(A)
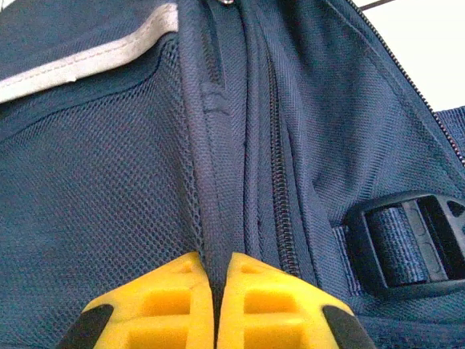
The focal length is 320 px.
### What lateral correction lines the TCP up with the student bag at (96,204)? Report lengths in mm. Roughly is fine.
left: 43 mm

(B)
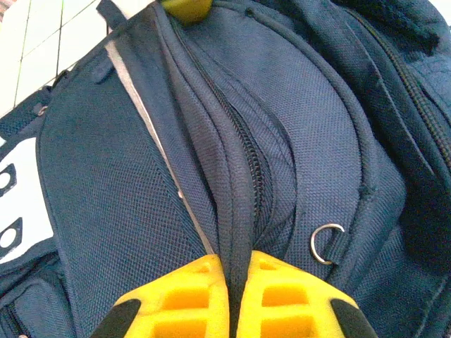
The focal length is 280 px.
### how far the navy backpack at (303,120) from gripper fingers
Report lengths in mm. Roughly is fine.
73 mm

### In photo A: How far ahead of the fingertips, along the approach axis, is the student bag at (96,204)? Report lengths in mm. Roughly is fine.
30 mm

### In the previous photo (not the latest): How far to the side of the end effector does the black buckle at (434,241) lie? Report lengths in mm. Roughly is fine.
right: 82 mm

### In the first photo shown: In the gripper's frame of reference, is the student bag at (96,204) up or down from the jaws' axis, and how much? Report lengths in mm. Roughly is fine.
up: 3 mm

